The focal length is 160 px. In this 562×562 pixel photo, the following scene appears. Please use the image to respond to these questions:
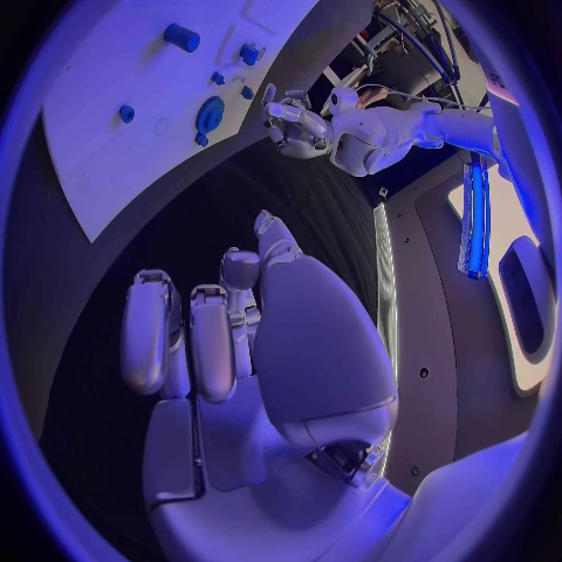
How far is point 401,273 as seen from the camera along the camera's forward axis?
1.554 meters

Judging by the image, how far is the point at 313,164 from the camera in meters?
1.418

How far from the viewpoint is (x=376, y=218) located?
95.18 inches

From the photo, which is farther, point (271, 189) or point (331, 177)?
point (331, 177)

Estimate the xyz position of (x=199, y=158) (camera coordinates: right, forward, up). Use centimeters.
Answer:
(-18.3, 30.6, 23.3)

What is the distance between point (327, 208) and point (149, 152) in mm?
1370

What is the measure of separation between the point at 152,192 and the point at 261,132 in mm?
471

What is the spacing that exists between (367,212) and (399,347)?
6.019 feet

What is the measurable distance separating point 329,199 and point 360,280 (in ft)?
2.254

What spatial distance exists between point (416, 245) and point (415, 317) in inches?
35.84

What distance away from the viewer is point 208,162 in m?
0.355

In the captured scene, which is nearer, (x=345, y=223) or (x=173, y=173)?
(x=173, y=173)

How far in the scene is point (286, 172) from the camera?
105.8 cm

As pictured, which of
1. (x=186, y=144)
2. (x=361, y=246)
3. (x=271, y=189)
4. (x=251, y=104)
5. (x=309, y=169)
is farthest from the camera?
(x=361, y=246)

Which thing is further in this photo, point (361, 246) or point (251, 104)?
point (361, 246)

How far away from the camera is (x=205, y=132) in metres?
0.220

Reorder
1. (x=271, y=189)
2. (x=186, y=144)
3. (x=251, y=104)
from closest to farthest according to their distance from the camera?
(x=186, y=144)
(x=251, y=104)
(x=271, y=189)

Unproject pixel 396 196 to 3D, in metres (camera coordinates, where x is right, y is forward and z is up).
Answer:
(2.354, 2.397, 1.337)

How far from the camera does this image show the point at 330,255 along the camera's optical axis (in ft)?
3.712

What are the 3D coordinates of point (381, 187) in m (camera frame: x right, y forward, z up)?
(1.979, 2.399, 1.412)

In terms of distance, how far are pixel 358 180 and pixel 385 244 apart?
109.8cm

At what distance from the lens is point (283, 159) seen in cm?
108.3

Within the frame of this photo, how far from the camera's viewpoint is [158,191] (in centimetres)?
24.7
